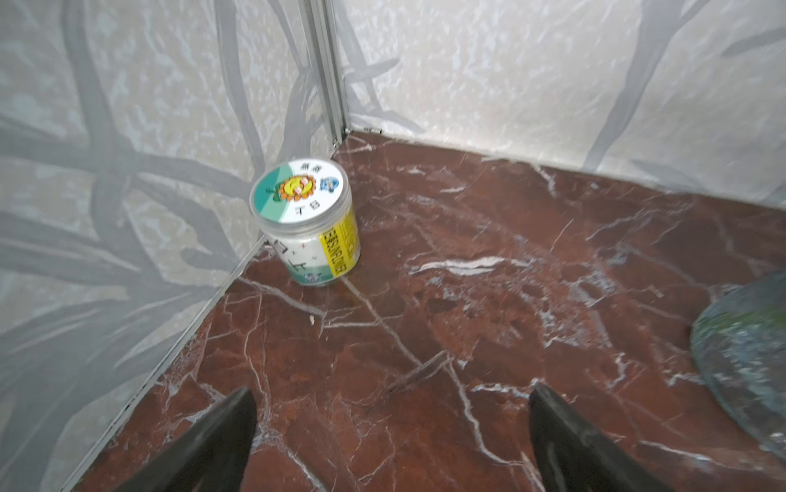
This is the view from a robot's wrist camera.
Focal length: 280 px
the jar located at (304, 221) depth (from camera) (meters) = 0.213
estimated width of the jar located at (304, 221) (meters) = 0.076
